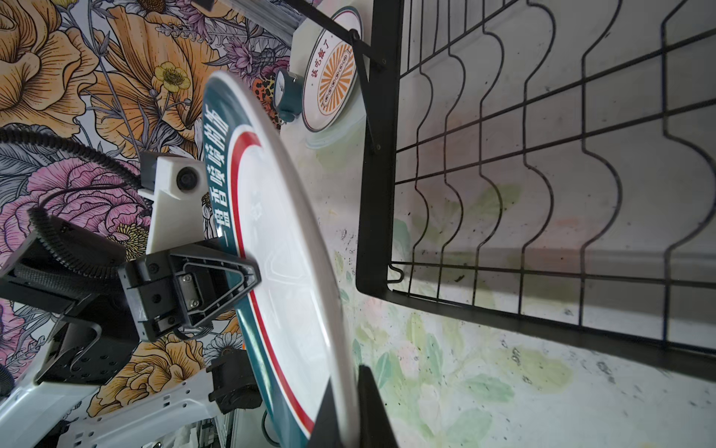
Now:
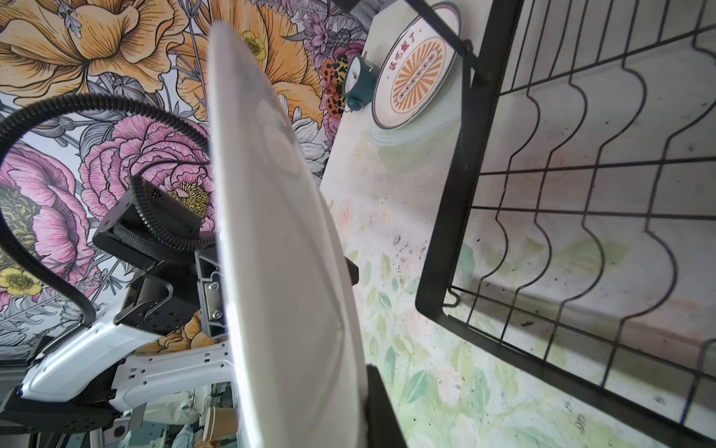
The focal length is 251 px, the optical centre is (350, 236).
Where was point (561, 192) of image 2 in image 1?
[461, 150]
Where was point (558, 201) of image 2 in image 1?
[459, 159]
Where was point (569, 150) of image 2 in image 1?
[459, 112]
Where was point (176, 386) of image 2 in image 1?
[135, 441]
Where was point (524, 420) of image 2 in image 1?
[473, 370]
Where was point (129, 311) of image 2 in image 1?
[50, 365]
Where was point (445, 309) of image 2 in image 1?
[390, 285]
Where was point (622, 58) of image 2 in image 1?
[481, 24]
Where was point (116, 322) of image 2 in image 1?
[37, 380]
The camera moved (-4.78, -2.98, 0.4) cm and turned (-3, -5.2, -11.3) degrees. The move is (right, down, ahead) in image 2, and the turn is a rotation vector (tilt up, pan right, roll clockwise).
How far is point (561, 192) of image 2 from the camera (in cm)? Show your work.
Same point in image 1: (461, 150)
Lens distortion: small
Without the rotation = (461, 150) rotated by (3, 5.2, 11.3) degrees = (509, 158)
Parallax in x = 509 - 561 = -52 px
Pixels from centre = 509 - 350 = 159 px
Depth = (focal length · move right - pixels from centre · move ahead) / parallax = (251 · (-4.78) - 159 · 0.4) / (-52) = (-1199.78 - 63.6) / (-52) = -1263.38 / (-52) = 24.3 cm
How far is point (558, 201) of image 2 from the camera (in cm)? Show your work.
Same point in image 1: (459, 159)
Lens distortion: small
Without the rotation = (459, 159) rotated by (3, 5.2, 11.3) degrees = (505, 167)
Parallax in x = 505 - 558 = -53 px
Pixels from centre = 505 - 350 = 155 px
Depth = (focal length · move right - pixels from centre · move ahead) / parallax = (251 · (-4.78) - 155 · 0.4) / (-53) = (-1199.78 - 62) / (-53) = -1261.78 / (-53) = 23.8 cm
